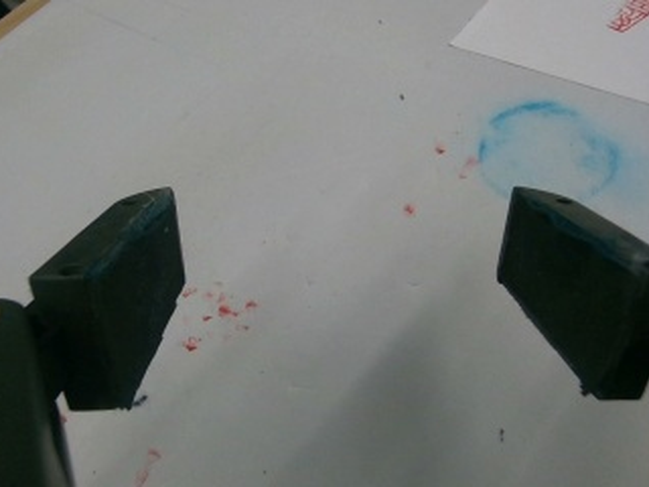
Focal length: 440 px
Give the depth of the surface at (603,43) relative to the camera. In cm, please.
18

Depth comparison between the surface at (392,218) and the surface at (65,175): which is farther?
surface at (65,175)

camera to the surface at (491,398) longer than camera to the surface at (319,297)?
no

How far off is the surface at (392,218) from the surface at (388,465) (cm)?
8

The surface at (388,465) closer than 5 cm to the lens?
no

